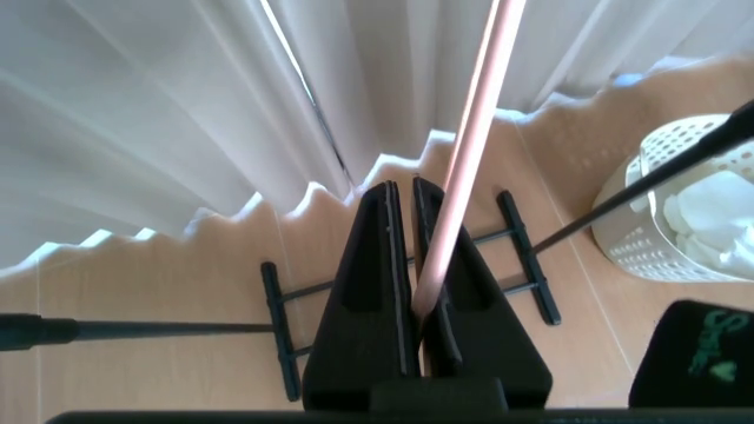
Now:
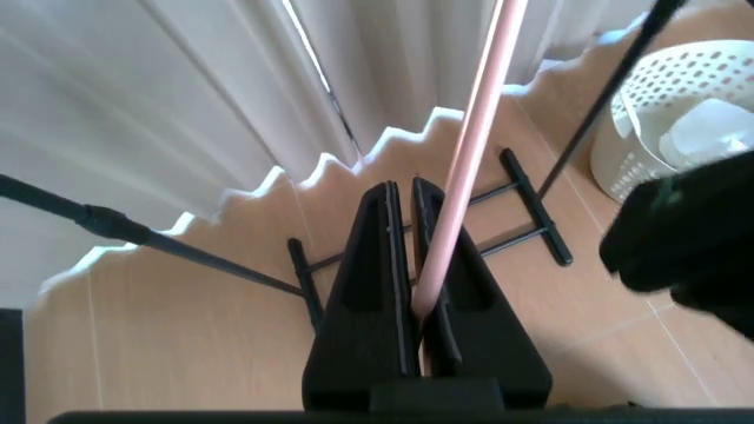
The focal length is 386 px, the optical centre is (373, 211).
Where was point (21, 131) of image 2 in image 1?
out of view
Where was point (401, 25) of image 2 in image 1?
[408, 60]
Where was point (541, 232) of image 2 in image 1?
[531, 287]
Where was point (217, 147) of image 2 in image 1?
[189, 167]
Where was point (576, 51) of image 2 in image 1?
[590, 91]
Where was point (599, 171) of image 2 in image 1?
[600, 231]
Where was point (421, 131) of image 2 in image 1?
[417, 157]
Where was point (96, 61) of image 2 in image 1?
[37, 79]
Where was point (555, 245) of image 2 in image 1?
[544, 303]
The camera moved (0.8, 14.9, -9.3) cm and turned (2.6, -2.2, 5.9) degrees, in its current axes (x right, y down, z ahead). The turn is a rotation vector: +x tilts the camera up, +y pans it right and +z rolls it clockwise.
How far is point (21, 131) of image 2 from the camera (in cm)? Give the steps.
Match in image 1: out of view, so can't triangulate
Depth by eye ≈ 75.8 cm
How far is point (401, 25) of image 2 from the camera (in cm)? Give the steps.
Match in image 1: (408, 60)
Lens distortion: small
With the camera's turn undone = (408, 60) rotated by (-2.6, 2.2, -5.9) degrees = (408, 76)
Disparity in y = 76 - 25 = 51 px
Pixels from centre = 76 - 211 = -135 px
Depth = (focal length * move down - pixels from centre * move ahead) / disparity = (386 * 14.9 - (-135) * (-9.3)) / 51 = (5751.4 - 1255.5) / 51 = 4495.9 / 51 = 88.2 cm
